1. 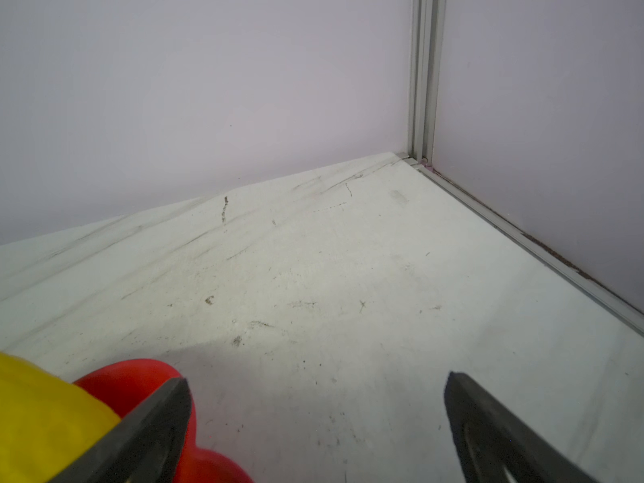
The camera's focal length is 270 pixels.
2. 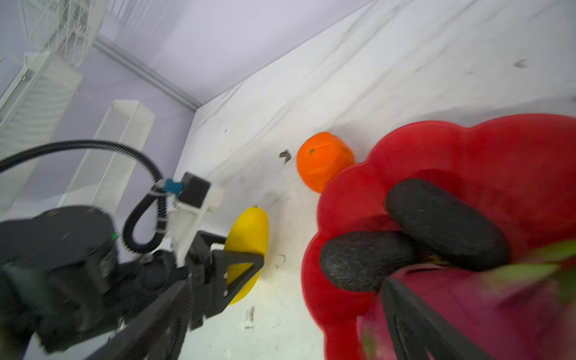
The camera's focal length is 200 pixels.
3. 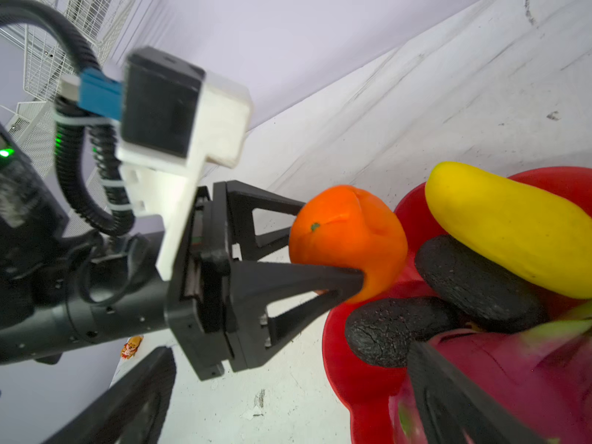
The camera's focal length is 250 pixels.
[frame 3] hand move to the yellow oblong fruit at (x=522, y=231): 6 inches right, 0 inches up, 3 inches forward
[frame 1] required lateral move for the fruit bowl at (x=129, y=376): left
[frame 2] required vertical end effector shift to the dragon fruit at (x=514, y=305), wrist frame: 1 inch down
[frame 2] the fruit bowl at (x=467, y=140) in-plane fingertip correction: 6 inches right, 1 inch up
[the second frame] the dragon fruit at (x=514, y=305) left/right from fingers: 5 inches right
